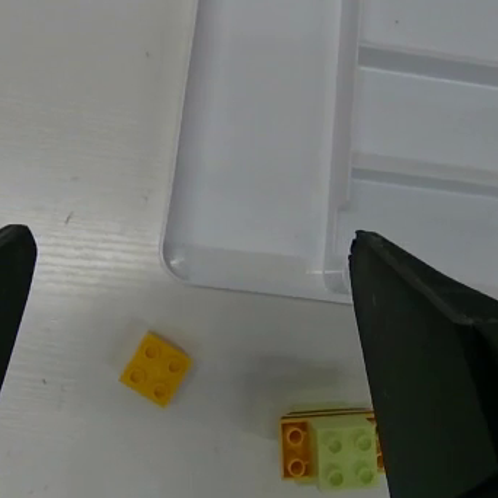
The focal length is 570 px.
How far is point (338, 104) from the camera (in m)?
0.388
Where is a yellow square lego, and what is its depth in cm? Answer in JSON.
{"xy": [157, 367], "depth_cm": 33.3}
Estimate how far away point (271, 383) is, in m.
0.354
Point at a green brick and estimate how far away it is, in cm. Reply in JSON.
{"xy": [345, 437], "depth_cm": 29.8}
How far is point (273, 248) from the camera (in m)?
0.367
